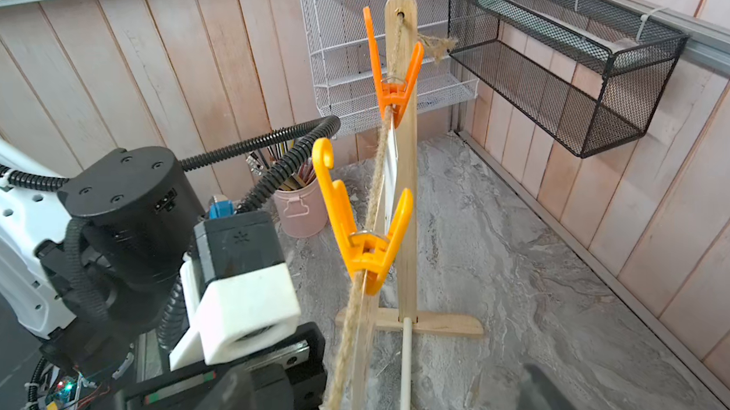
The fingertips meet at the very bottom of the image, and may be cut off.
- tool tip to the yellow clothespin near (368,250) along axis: 6.7cm
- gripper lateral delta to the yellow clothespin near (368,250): left 0.9cm
